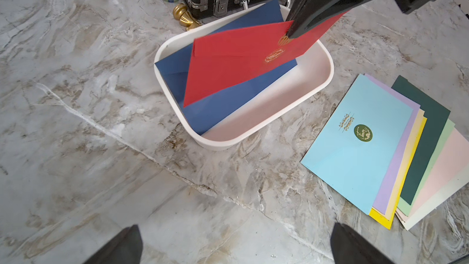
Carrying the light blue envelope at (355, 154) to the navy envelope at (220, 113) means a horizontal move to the left in the frame.
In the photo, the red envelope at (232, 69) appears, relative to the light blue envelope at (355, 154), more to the left.
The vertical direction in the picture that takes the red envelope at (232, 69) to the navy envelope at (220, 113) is down.
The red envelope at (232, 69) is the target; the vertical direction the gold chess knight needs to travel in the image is down.
